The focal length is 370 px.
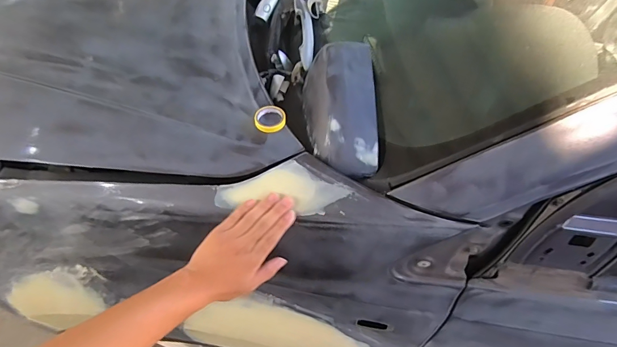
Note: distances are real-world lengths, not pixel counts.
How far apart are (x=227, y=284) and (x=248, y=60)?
15.39 inches

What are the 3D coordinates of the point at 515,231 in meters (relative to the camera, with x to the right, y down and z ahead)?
(0.272, 0.076, 0.492)

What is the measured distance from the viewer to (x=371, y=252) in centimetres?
52.5

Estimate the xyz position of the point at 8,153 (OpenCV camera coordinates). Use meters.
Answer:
(-0.480, -0.032, 0.599)

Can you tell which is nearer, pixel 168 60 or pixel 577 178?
pixel 577 178

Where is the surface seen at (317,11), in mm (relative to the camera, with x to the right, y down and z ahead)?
(18, -324, 746)

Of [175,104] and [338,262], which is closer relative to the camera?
[338,262]

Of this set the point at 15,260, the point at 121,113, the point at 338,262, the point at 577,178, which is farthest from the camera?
the point at 15,260

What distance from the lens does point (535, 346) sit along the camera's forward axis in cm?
58.9

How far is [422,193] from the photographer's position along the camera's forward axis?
490 mm

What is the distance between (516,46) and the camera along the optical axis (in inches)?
20.24

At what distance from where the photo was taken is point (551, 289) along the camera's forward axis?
543 millimetres

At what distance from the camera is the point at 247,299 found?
24.85 inches

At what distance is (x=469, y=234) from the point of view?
494mm

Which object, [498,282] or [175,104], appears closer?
[498,282]

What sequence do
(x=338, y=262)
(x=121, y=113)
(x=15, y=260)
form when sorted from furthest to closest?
(x=15, y=260), (x=121, y=113), (x=338, y=262)

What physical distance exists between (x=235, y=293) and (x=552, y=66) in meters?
0.515

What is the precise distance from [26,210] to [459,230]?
66.7 cm

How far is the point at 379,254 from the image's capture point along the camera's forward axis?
1.722 ft

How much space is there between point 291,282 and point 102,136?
0.368m

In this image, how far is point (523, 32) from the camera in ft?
1.669

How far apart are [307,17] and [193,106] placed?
291mm

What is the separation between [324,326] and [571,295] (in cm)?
38.2
